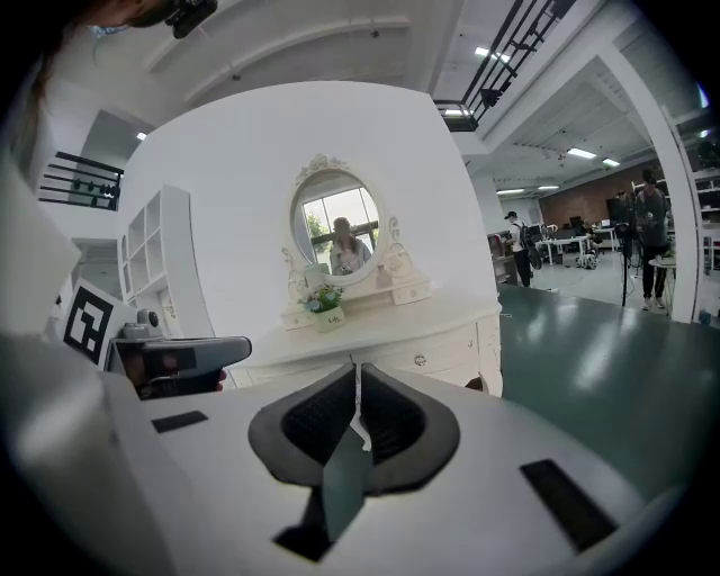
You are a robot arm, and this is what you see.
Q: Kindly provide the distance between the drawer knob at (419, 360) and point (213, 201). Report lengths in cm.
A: About 146 cm, straight-line.
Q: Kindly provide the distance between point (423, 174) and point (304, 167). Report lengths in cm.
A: About 64 cm, straight-line.
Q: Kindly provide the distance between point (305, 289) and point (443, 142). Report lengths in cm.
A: About 116 cm, straight-line.
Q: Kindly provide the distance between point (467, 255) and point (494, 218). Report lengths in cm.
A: About 377 cm, straight-line.
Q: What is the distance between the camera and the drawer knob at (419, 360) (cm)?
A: Around 46 cm.
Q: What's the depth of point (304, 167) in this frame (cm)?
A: It's 78 cm away.
